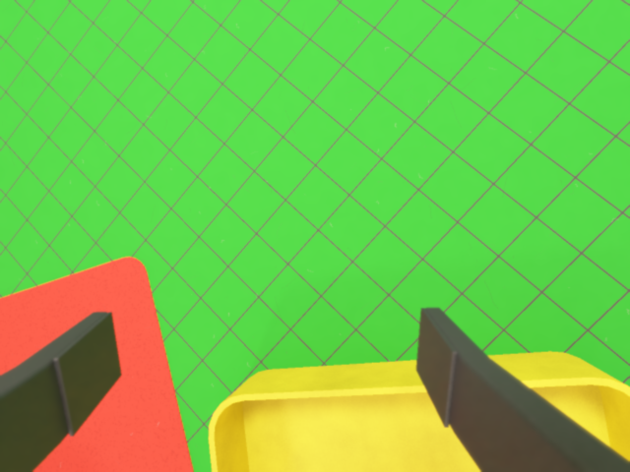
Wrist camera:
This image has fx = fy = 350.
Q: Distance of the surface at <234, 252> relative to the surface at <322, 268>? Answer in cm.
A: 6.5 centimeters.
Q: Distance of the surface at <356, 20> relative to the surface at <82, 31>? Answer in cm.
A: 22.4 centimeters.
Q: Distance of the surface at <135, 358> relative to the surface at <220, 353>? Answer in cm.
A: 6.8 centimeters.
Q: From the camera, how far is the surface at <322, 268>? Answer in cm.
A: 23.8 centimeters.
